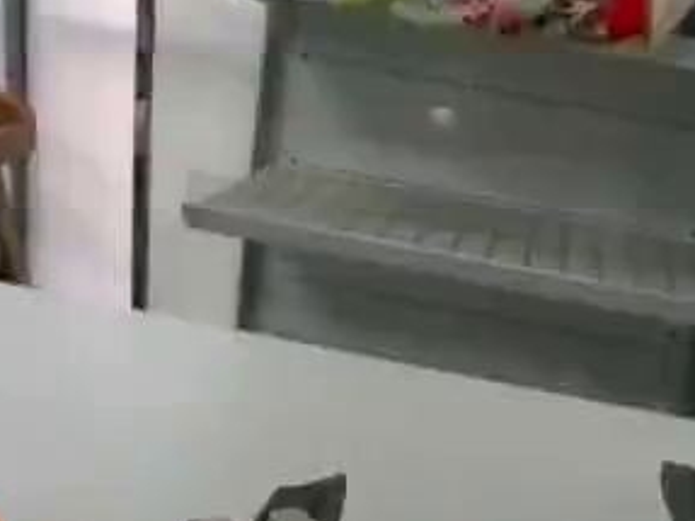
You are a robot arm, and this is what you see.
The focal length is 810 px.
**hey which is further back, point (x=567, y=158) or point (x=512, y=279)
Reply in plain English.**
Between point (x=567, y=158) and point (x=512, y=279), the more distant from the lens is point (x=567, y=158).

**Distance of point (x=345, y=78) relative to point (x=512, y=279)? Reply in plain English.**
The 3D distance between point (x=512, y=279) and point (x=345, y=78) comes to 58.1 cm.

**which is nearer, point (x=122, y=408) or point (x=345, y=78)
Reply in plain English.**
For point (x=122, y=408) versus point (x=345, y=78), closer to the camera is point (x=122, y=408).

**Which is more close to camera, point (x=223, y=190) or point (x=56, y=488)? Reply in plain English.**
Of point (x=56, y=488) and point (x=223, y=190), the one nearer the lens is point (x=56, y=488).

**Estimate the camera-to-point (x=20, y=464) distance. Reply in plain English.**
From where the picture was taken, point (x=20, y=464) is about 49.1 cm away.

